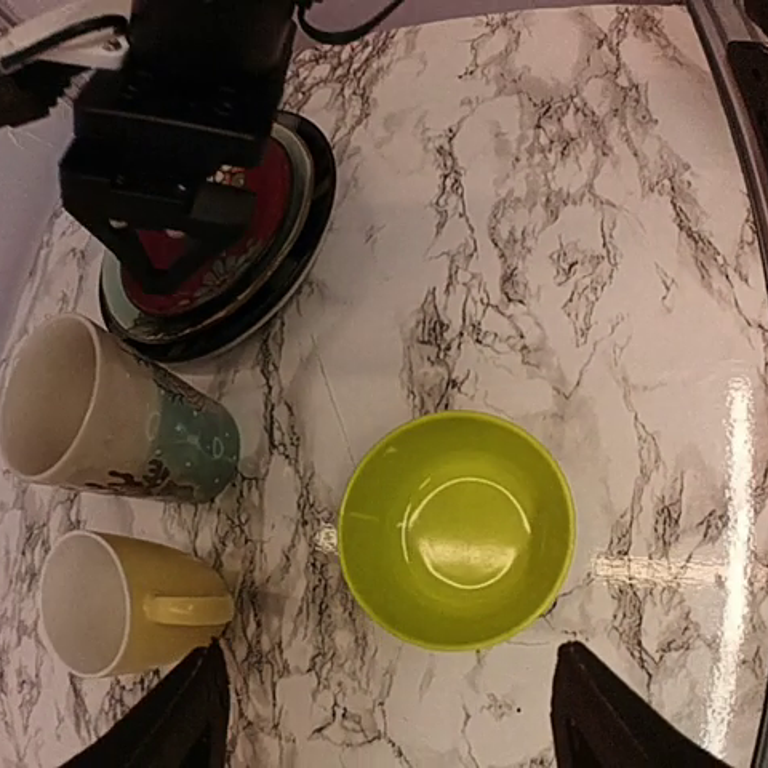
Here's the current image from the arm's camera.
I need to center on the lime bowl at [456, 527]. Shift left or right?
right

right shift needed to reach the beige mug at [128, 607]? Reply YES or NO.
NO

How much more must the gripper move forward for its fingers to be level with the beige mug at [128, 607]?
around 10.1 cm

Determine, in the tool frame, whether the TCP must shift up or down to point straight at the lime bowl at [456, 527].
down

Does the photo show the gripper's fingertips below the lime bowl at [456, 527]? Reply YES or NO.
YES

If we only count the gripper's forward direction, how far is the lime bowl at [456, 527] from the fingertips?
around 16.7 cm

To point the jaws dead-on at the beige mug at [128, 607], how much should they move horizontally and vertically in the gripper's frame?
12.4 cm to the left, then 10.0 cm down

